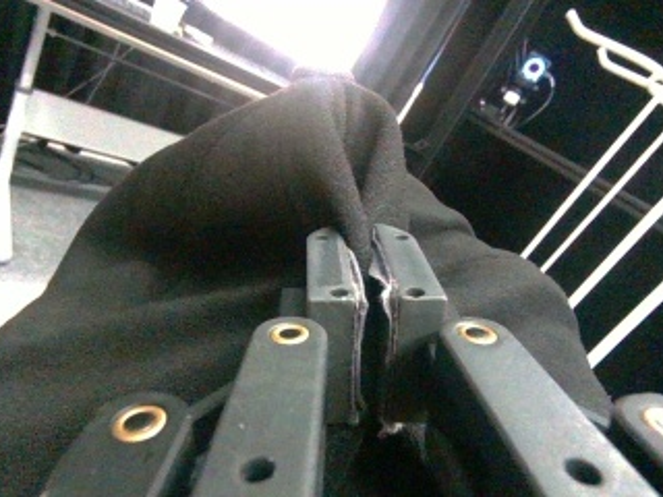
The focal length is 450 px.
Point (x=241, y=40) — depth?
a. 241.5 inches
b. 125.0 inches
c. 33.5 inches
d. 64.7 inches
d.
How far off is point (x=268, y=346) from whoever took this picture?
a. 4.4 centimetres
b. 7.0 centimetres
b.
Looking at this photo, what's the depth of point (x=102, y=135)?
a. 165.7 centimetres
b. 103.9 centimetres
a.
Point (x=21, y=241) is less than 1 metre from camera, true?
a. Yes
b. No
b.
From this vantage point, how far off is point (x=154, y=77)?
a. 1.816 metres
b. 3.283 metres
a.
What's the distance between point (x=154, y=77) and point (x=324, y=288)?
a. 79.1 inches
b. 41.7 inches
a.
